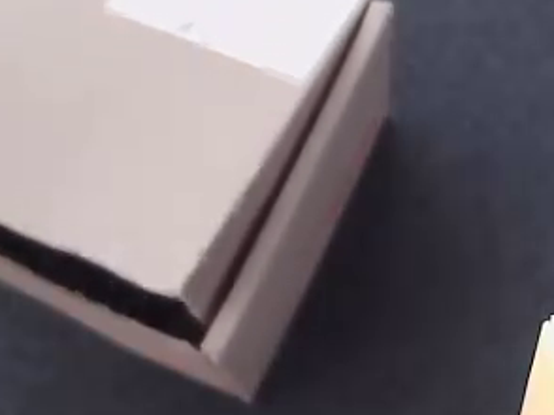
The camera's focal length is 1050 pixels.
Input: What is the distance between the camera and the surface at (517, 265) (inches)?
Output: 15.2 inches
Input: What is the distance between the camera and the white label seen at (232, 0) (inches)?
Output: 12.9 inches
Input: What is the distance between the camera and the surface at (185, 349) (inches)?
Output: 12.4 inches
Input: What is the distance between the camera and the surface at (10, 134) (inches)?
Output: 12.2 inches
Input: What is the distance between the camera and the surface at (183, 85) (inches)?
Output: 12.3 inches
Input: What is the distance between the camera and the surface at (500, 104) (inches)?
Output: 16.1 inches
